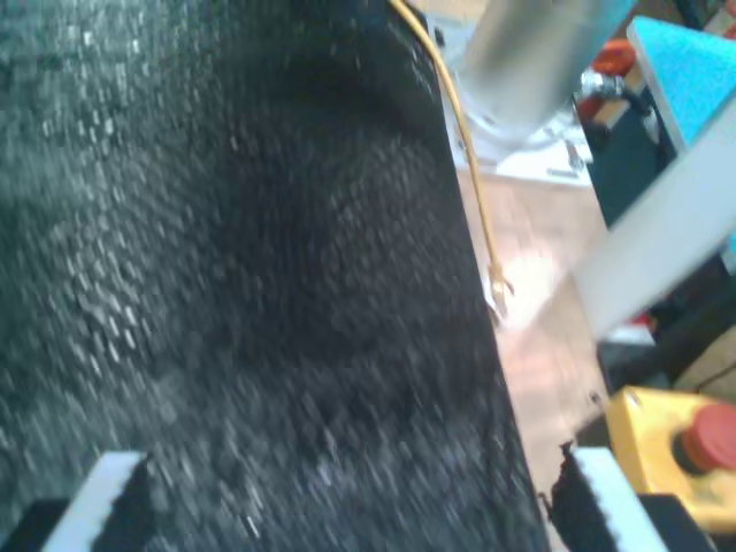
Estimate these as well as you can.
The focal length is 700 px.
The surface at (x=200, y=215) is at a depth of 14in.
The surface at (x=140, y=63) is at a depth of 15in.
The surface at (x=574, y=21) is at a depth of 19in.
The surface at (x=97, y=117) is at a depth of 14in.
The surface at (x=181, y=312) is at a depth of 12in.
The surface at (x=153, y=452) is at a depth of 11in.
